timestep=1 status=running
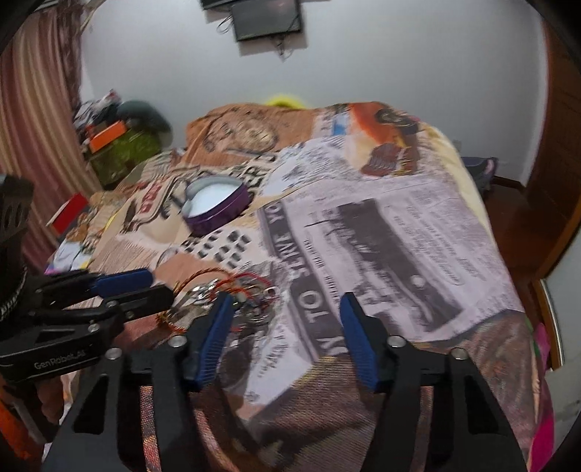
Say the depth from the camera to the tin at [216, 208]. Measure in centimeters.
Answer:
27.9 cm
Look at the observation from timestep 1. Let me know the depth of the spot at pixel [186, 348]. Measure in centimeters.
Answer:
7.0 cm
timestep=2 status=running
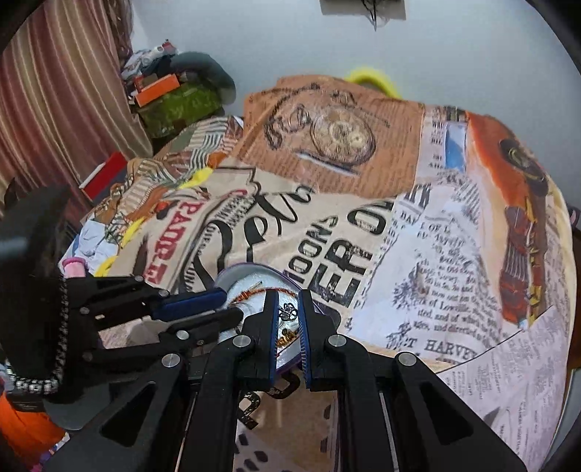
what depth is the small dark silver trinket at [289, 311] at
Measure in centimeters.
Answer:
16.9 cm
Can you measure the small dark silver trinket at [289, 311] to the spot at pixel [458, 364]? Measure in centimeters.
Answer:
13.9 cm
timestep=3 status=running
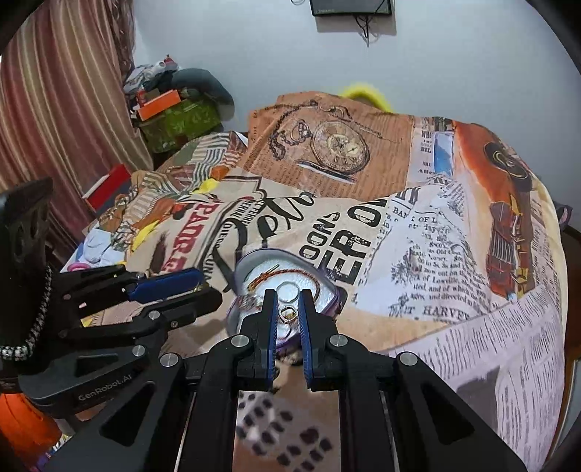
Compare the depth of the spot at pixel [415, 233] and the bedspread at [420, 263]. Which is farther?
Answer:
the spot at pixel [415, 233]
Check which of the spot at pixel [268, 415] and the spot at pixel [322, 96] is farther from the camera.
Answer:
the spot at pixel [322, 96]
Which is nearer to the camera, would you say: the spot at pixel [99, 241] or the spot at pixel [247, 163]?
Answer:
the spot at pixel [247, 163]
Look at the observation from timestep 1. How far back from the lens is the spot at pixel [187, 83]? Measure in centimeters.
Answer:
119.6 cm
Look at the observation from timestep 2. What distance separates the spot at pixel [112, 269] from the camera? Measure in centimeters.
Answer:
29.7 cm
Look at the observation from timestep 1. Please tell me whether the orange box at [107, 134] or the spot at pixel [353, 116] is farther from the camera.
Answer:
the orange box at [107, 134]
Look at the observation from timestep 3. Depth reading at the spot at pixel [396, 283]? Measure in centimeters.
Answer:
20.3 cm
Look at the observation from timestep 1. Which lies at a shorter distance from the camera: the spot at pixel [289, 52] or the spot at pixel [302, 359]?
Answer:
the spot at pixel [302, 359]
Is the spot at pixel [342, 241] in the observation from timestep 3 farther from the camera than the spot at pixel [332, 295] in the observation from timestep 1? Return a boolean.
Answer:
true
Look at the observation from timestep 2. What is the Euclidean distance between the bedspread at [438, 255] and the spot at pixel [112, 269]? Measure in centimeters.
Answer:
46.3 cm
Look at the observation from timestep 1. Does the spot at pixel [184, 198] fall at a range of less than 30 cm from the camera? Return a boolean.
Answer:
false
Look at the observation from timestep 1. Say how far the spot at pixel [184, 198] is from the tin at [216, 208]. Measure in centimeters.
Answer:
11.7 cm
